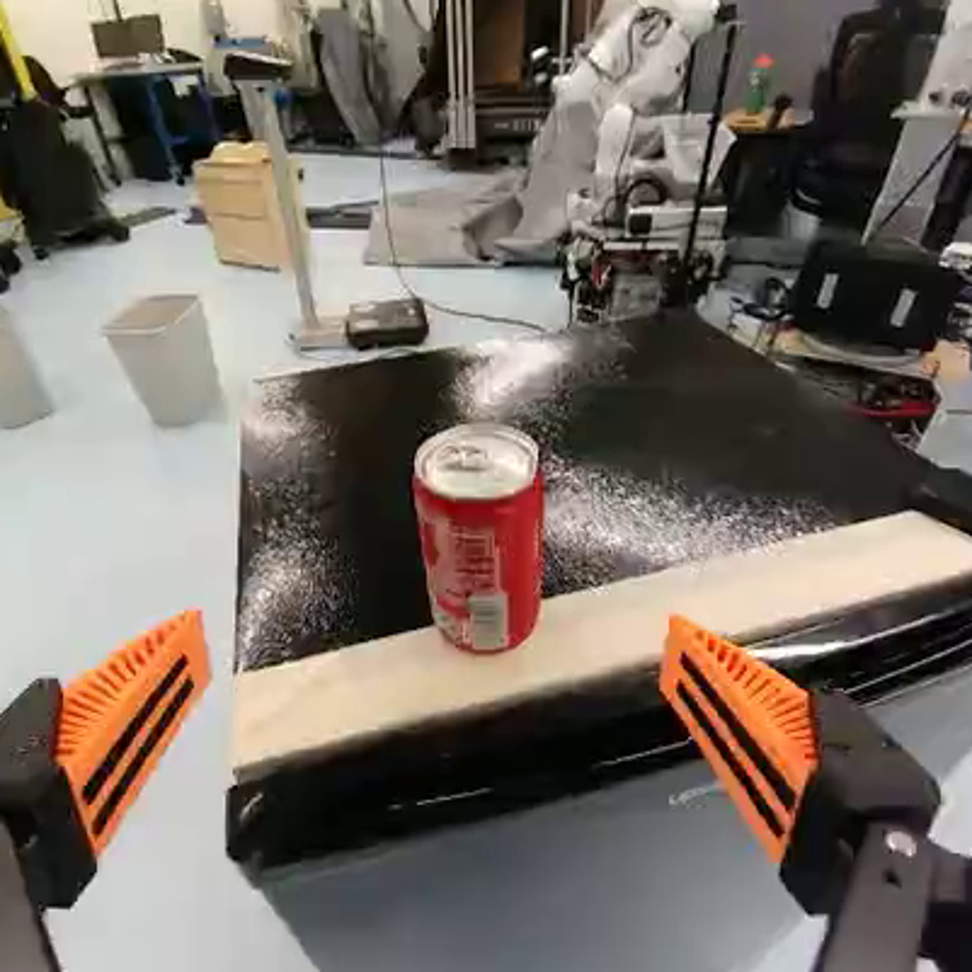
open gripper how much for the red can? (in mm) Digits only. 51
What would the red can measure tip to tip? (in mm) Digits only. 111
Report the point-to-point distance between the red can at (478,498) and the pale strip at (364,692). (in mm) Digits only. 122
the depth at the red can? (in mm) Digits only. 231
